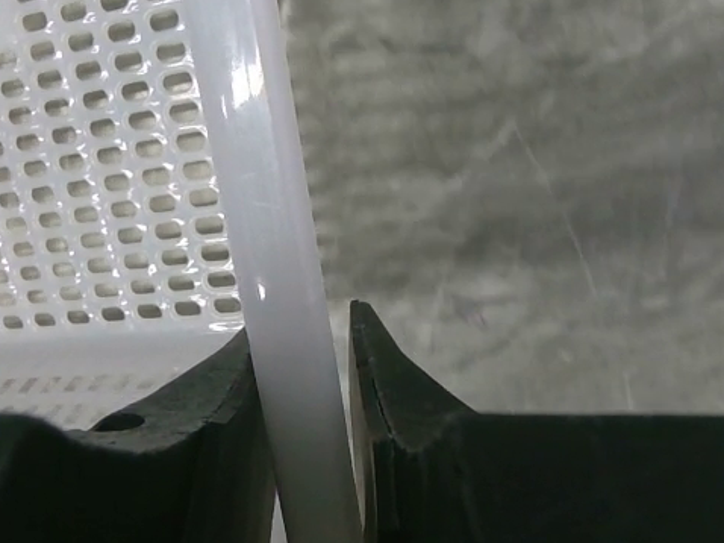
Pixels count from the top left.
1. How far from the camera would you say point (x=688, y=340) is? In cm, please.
21.6cm.
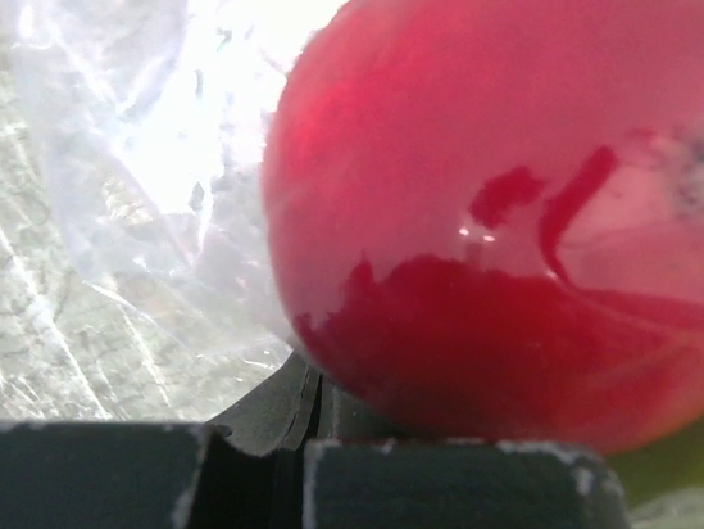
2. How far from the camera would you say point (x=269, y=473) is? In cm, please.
4.7cm.
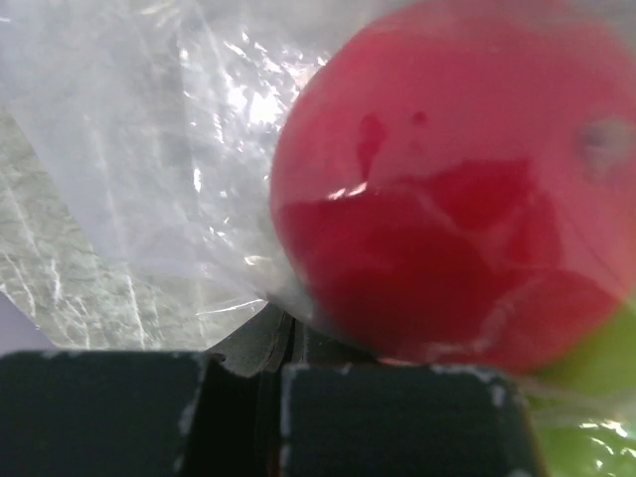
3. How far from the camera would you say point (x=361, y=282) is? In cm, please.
9.0cm.
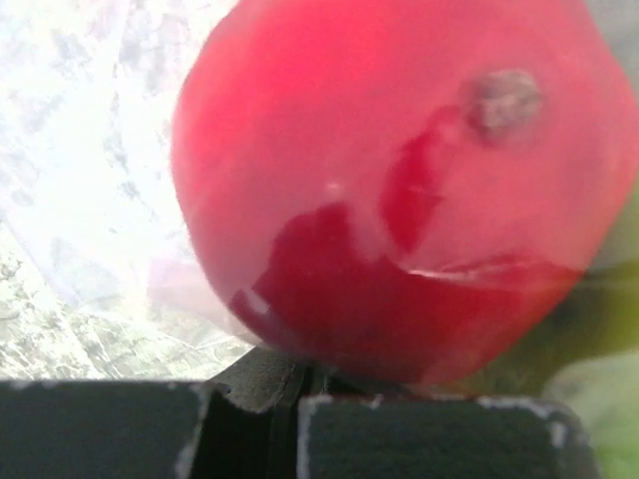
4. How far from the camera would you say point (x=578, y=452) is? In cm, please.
3.0cm.
